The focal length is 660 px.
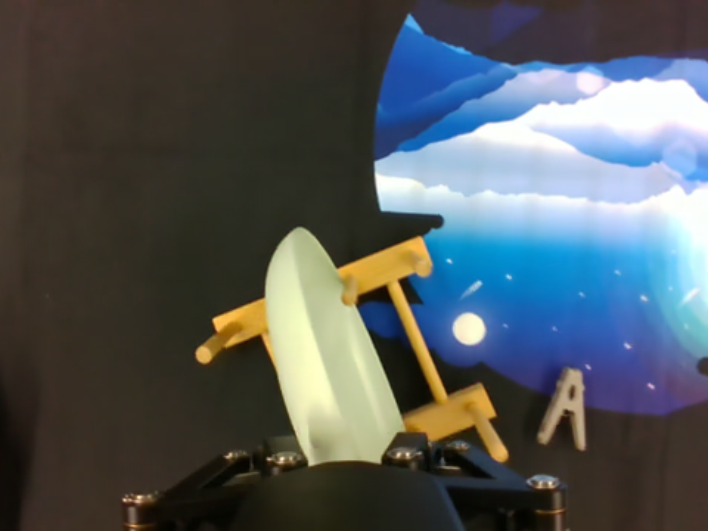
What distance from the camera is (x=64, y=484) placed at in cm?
47.8

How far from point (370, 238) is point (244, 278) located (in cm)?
9.4

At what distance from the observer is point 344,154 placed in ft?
1.525

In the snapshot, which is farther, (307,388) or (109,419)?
(109,419)

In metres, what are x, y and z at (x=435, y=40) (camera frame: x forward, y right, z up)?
(0.461, 0.056, 0.154)

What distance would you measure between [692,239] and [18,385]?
1.589 ft

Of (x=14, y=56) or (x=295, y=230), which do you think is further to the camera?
(x=14, y=56)

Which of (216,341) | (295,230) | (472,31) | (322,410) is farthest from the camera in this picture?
(472,31)

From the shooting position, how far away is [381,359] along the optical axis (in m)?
0.471

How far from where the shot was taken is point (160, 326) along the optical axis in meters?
0.472

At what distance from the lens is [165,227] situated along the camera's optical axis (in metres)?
0.469

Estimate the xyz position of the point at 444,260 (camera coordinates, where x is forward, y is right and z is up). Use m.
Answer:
(0.467, 0.064, 0.004)

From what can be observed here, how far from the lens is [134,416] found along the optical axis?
47.5cm

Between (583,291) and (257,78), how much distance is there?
0.271 metres

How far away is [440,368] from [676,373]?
0.164m

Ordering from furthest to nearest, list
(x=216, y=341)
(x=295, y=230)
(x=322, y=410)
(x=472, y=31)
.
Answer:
(x=472, y=31) > (x=216, y=341) > (x=295, y=230) > (x=322, y=410)

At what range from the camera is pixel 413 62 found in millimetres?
462

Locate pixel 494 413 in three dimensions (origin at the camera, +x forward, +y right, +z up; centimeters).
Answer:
(45.8, 9.7, -10.2)

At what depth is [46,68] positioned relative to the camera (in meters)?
0.464

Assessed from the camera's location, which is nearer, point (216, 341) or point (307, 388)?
point (307, 388)

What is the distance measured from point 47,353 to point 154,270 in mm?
96

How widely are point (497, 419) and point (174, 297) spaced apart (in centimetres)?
24.5

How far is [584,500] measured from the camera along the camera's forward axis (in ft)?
1.550
